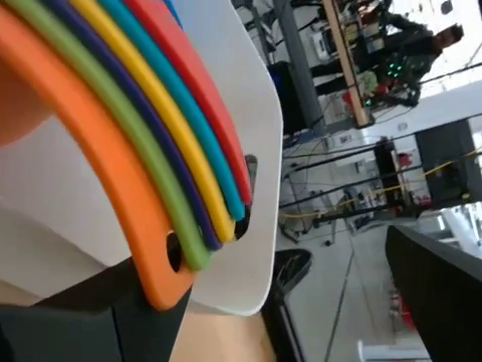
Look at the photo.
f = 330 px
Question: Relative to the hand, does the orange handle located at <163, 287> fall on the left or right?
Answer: left

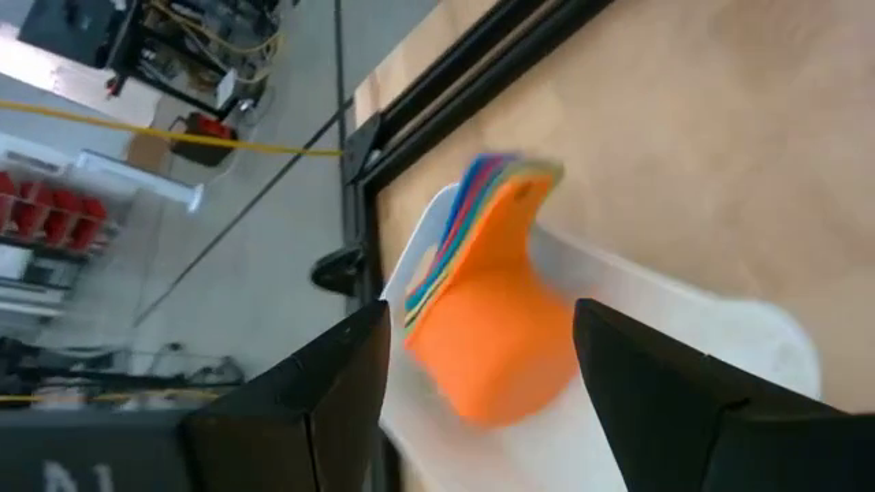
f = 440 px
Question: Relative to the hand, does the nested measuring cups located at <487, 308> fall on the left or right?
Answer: right

